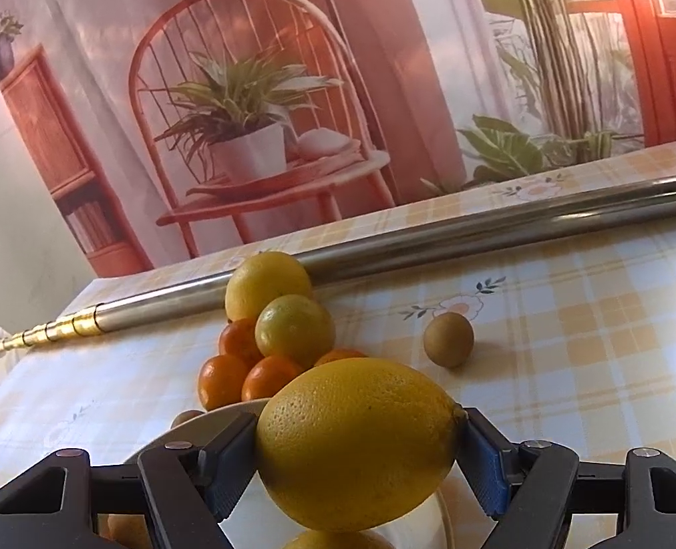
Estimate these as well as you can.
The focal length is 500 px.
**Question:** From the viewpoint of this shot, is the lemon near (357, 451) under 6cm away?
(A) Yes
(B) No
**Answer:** (B) No

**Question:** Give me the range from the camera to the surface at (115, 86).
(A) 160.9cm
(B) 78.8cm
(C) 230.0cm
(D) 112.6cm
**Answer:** (B) 78.8cm

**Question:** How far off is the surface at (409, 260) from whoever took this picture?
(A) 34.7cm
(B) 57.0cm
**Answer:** (A) 34.7cm

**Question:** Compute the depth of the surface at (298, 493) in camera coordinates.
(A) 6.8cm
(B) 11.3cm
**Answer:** (B) 11.3cm

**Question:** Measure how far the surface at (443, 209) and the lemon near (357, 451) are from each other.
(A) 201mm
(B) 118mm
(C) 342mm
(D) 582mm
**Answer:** (C) 342mm

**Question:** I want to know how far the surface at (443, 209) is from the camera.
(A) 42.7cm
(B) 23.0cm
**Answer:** (A) 42.7cm

